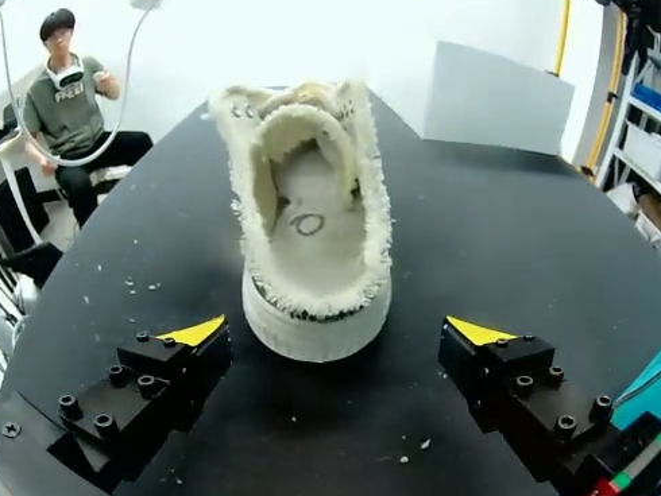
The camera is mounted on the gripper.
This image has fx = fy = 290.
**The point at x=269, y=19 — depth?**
About 1.068 meters.

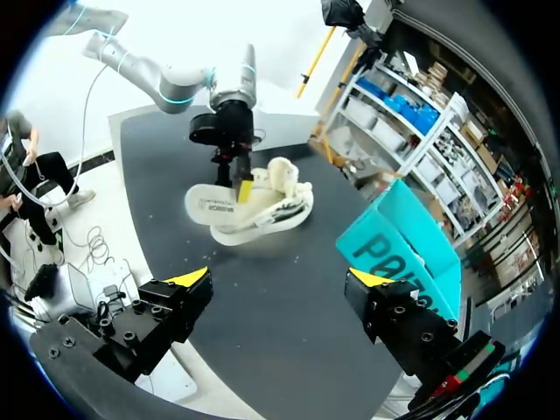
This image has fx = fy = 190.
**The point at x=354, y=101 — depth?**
About 1.931 meters.

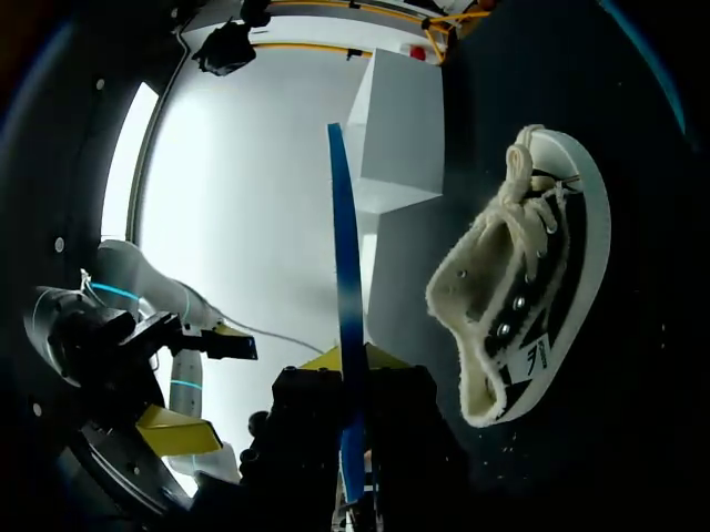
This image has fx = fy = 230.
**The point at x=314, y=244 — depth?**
About 1.533 meters.

